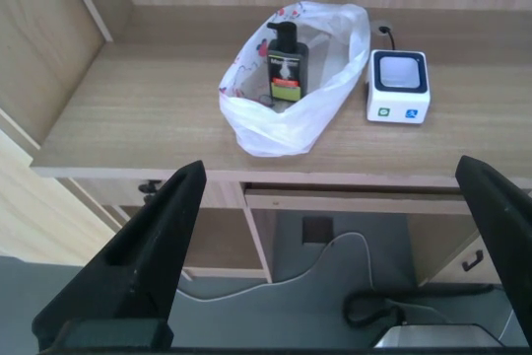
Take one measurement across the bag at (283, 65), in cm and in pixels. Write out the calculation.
True span ≈ 16.9 cm
Edges: (248, 40), (341, 105)
Span in pixels = √((341 − 248)² + (105 − 40)²) = 113 px
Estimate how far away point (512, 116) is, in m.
0.538
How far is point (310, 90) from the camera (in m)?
0.572
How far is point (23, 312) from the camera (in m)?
1.065
